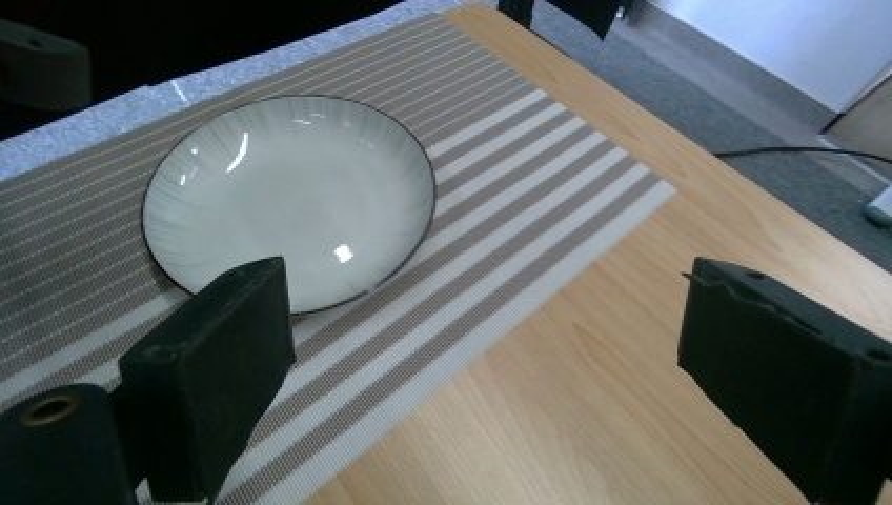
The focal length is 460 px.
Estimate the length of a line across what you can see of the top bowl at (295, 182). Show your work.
Physical span ≈ 17.4 cm
Opposite edges: (144, 205), (432, 205)
Span in the image = 432 - 144 = 288 px
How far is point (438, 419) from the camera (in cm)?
24.7
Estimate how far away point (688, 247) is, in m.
0.324
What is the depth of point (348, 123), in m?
0.339
